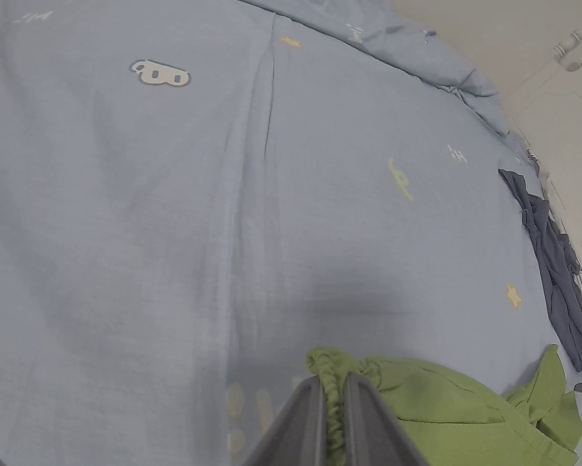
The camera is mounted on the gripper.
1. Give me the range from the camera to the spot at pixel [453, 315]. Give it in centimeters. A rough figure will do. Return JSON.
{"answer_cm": 19}
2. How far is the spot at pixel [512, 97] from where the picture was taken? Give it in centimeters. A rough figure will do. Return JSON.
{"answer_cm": 81}
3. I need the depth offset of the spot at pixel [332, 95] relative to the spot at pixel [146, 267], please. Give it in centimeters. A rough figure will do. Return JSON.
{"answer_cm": 15}
